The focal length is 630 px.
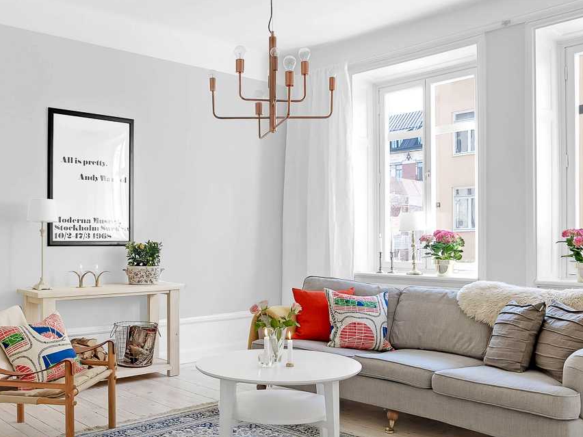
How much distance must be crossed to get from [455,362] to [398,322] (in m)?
0.67

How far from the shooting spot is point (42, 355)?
11.3ft

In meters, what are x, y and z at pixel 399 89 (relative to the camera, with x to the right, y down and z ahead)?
(1.02, -1.25, 6.40)

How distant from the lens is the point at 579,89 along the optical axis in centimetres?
527

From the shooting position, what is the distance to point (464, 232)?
591cm

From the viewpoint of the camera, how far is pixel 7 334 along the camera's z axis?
11.3 feet

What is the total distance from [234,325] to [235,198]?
128cm

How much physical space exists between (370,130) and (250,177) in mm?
1294

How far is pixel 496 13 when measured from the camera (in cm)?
534

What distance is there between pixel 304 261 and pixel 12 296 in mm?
3013

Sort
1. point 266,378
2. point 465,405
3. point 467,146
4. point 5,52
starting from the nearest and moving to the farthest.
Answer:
1. point 266,378
2. point 465,405
3. point 5,52
4. point 467,146

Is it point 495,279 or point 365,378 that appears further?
point 495,279

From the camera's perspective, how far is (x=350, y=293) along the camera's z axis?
470cm

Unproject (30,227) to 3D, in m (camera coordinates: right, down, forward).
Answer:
(-2.04, 0.07, 4.72)

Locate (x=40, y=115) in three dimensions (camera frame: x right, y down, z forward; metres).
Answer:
(-1.99, -0.81, 4.82)

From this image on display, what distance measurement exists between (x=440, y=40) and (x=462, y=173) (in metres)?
1.18

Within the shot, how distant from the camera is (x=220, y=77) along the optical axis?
246 inches

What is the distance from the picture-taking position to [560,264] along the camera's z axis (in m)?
5.21

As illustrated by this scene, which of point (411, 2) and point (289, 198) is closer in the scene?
point (411, 2)

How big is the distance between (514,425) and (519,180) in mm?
2394

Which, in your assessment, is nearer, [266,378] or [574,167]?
[266,378]

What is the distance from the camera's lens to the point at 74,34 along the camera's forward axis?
5075mm

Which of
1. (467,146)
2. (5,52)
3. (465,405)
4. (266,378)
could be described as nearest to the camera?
(266,378)
